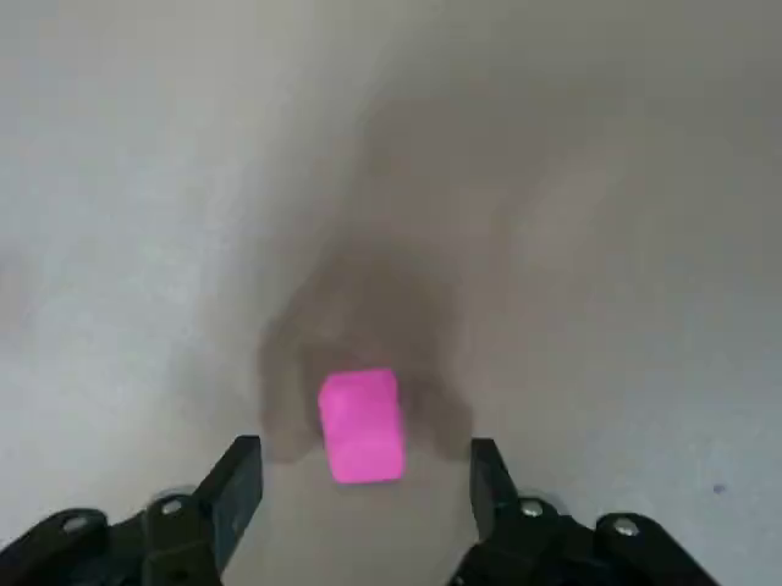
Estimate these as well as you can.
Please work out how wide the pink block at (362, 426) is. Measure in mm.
Around 24 mm, I'd say.

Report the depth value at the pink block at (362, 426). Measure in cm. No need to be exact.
14 cm from the camera.

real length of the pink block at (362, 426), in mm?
About 35 mm.

